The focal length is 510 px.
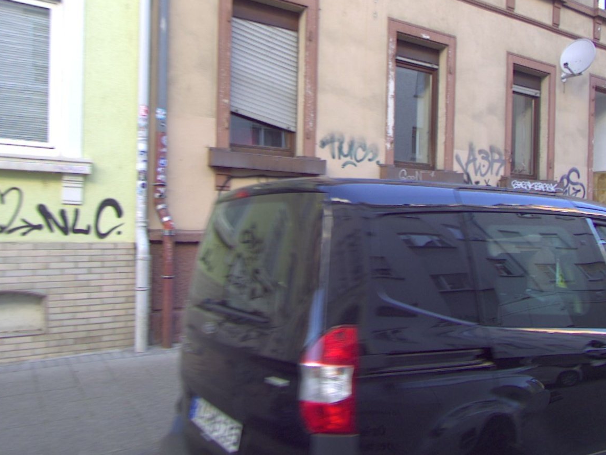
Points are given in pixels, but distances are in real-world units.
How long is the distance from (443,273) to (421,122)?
6.49 meters

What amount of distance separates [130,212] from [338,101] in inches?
117

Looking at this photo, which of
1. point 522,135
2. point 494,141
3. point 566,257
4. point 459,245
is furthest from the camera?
point 522,135

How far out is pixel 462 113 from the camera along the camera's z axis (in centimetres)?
796

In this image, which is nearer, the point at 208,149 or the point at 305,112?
the point at 208,149

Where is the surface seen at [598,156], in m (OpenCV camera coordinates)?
(6.15, -1.42, 10.88)

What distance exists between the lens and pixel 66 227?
4.98m

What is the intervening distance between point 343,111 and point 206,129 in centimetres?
196

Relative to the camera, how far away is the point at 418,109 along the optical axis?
325 inches

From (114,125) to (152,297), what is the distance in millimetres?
1749

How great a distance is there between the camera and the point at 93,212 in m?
5.13

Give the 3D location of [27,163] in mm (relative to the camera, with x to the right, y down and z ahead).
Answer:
(-2555, -569, 4705)

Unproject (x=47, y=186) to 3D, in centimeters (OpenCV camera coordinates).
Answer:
(-247, -38, 491)

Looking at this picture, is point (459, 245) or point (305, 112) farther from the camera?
point (305, 112)

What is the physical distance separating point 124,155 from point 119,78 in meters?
0.75

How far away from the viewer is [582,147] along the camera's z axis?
970 cm

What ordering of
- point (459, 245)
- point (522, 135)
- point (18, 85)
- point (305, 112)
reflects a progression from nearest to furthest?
point (459, 245) < point (18, 85) < point (305, 112) < point (522, 135)

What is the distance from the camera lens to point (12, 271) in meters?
4.67

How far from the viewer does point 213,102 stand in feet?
18.8

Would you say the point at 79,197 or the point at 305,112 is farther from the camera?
the point at 305,112

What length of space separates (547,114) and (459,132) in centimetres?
226

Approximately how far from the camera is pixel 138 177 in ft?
17.3

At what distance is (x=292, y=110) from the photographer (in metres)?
6.54
